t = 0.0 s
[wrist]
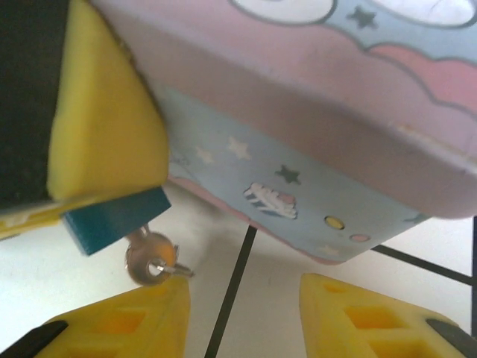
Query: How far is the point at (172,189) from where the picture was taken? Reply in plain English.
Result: 12.8 cm from the camera.
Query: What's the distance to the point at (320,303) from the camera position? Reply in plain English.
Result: Roughly 7.2 cm.
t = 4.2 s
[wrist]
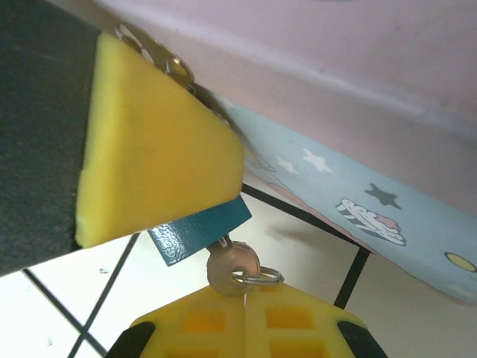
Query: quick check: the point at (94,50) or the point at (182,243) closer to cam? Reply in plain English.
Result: Going with the point at (94,50).
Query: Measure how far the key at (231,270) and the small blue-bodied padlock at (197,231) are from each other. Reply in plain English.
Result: approx 1.5 cm
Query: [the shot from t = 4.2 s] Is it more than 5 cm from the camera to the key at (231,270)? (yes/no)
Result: Yes.
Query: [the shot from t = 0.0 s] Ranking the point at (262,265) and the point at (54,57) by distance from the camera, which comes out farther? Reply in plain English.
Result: That would be the point at (262,265).
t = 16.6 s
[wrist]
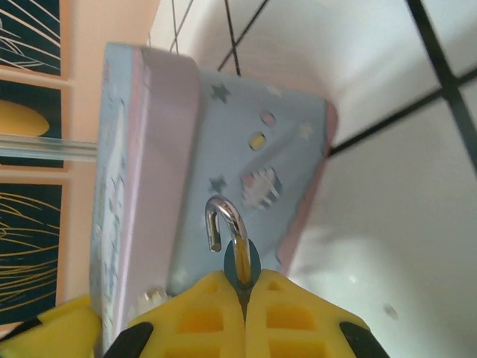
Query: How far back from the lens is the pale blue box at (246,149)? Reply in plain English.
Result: The camera is 9.8 cm from the pale blue box at (246,149).
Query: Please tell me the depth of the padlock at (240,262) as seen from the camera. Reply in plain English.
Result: Close to 8.4 cm.
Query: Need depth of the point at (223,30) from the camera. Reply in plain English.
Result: Depth: 20.7 cm.
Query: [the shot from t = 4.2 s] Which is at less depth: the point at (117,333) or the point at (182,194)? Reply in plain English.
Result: The point at (182,194) is nearer.
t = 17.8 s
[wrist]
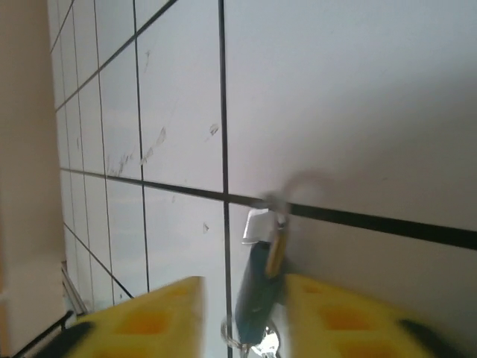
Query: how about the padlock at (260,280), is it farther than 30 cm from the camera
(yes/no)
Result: No.
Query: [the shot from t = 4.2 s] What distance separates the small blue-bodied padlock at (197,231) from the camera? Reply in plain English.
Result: Maybe 7.7 cm.
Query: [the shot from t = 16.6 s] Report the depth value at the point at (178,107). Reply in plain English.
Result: About 8.0 cm.
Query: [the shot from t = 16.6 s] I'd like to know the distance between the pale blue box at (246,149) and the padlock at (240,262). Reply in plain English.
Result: 3.7 cm
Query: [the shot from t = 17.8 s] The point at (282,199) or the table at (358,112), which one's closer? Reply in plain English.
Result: The table at (358,112) sits closer.
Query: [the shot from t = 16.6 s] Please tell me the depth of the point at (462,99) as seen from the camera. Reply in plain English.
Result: Depth: 7.9 cm.
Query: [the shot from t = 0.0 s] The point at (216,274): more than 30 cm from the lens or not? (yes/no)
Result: No.
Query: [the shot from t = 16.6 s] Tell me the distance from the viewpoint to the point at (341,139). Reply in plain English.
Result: Approximately 11.4 cm.
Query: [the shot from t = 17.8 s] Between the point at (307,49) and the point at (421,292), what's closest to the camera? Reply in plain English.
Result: The point at (421,292) is nearer the lens.
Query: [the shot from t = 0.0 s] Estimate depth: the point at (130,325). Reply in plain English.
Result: About 7.3 cm from the camera.
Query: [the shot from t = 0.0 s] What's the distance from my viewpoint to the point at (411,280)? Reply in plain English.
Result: 12.5 cm.
